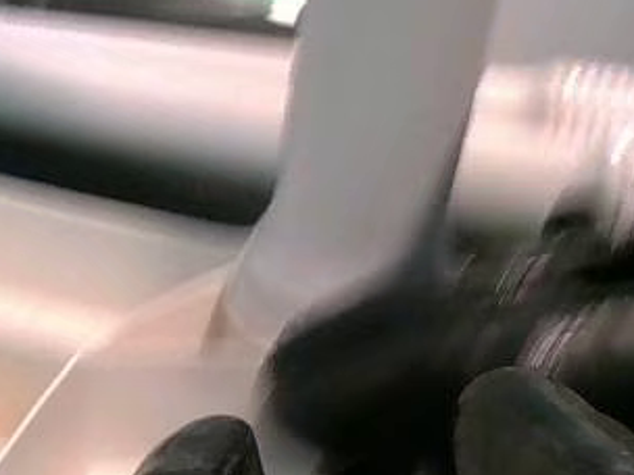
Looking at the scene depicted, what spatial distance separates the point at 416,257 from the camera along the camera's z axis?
15.5cm

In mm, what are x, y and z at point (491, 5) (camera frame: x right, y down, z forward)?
(29, -39, 149)

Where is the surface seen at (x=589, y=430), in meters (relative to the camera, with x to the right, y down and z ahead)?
(0.026, 0.018, 0.079)

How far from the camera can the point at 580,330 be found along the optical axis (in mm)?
121

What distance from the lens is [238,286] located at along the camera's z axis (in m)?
0.17

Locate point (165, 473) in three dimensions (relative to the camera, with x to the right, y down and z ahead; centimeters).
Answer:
(-1.4, 2.2, 7.7)

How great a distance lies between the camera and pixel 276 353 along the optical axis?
0.14 m

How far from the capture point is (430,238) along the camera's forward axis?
15.6 cm

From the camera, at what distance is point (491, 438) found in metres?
0.09

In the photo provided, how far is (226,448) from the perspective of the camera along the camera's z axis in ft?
0.28

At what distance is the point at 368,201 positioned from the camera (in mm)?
155

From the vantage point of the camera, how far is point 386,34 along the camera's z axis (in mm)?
145
